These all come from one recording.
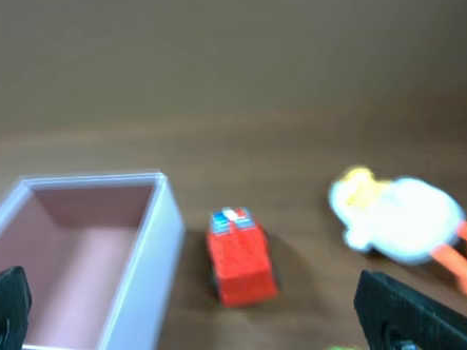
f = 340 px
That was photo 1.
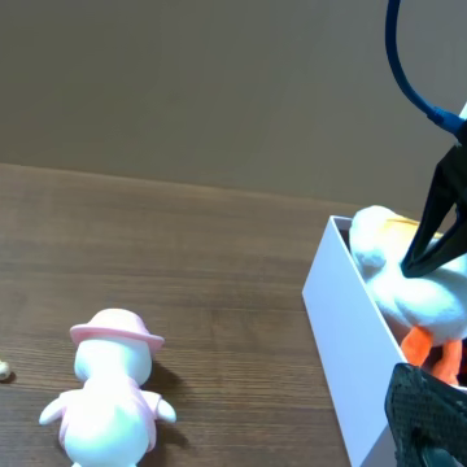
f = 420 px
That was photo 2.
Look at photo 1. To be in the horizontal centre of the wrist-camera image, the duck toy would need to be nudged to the left.
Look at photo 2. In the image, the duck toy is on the left.
